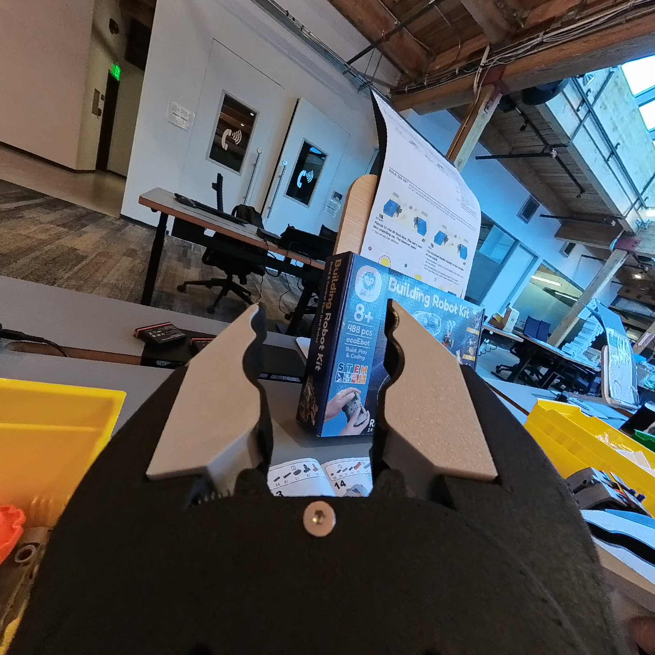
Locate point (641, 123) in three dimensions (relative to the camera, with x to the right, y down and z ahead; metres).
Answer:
(4.410, -2.860, 3.855)

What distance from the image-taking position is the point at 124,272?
89.26 inches

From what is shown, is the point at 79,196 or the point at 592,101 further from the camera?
the point at 79,196

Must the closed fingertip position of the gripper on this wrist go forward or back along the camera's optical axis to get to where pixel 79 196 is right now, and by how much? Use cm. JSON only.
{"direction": "forward", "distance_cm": 366.9}

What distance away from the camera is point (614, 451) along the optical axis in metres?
0.470

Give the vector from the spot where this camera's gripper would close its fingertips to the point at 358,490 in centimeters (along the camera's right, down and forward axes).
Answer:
(3.4, 18.8, 14.1)

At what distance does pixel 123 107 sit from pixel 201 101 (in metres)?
2.821

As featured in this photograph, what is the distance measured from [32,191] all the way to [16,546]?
4.769 m

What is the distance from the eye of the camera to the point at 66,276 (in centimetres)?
183.3

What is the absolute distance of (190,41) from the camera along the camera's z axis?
10.393 ft

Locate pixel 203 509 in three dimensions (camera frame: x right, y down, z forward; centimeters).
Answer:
(-2.3, 3.4, 5.2)

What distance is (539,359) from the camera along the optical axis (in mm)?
4235

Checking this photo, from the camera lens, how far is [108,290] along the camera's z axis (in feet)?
6.227

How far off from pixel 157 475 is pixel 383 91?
217.71 inches

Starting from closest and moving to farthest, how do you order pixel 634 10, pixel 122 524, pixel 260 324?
pixel 122 524
pixel 260 324
pixel 634 10

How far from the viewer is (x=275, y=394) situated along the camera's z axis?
399mm

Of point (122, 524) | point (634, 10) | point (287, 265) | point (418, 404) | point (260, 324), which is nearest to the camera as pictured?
point (122, 524)

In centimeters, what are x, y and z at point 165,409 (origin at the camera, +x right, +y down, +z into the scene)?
(-4.5, 2.3, 7.7)

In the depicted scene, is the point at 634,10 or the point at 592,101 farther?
the point at 592,101

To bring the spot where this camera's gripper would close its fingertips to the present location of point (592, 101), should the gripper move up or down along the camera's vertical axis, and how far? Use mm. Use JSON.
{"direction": "up", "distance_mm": 2726}

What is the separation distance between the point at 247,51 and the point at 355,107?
158.0 centimetres

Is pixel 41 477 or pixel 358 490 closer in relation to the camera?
pixel 41 477

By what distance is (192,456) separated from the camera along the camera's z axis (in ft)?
0.212

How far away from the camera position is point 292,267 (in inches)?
67.76

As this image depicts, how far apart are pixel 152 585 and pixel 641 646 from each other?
30.6 centimetres

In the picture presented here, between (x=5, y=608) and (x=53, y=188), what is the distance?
17.314ft

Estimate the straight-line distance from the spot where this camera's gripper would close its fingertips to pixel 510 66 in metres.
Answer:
3.899
